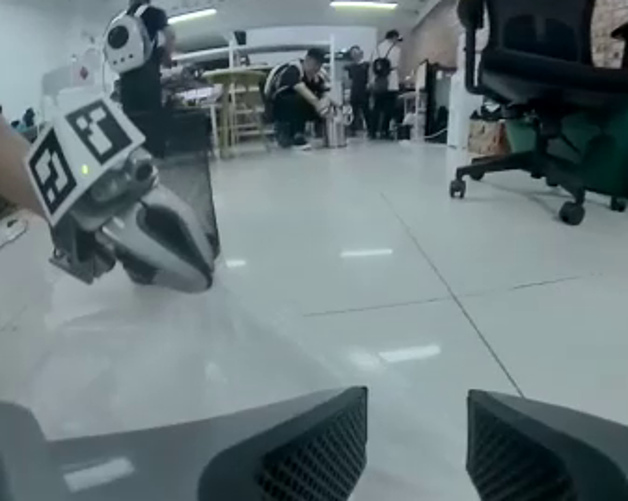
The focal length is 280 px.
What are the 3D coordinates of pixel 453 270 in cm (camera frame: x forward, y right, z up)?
(40.9, 22.0, -3.3)

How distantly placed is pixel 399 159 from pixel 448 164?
365 mm

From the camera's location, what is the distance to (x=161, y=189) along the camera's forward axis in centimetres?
29.7

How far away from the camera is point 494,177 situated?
1.12 m

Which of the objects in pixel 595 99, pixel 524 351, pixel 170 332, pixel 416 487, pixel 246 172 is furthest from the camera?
pixel 246 172

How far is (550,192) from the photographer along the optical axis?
0.83 m

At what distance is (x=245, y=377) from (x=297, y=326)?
8.7cm

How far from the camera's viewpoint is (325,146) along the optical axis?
293.1 cm

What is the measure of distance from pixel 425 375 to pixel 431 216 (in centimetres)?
50.5

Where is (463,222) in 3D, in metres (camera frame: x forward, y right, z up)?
(0.603, 0.350, 0.071)

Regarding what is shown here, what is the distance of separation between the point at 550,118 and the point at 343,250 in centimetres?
78.8

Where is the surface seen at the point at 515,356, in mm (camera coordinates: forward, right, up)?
(230, 203, -116)

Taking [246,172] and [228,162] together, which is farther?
[228,162]

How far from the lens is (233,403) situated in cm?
25.8

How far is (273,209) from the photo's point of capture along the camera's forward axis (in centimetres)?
83.6

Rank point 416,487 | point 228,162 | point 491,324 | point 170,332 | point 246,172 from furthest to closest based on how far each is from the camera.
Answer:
point 228,162
point 246,172
point 170,332
point 491,324
point 416,487

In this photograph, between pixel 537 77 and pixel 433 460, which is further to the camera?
pixel 537 77

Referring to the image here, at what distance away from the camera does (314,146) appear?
296.3 cm

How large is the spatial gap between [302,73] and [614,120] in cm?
285.3

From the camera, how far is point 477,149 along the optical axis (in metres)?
2.21

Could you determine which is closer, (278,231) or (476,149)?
(278,231)

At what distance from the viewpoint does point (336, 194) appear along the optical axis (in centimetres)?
94.7

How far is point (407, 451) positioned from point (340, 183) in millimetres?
1032
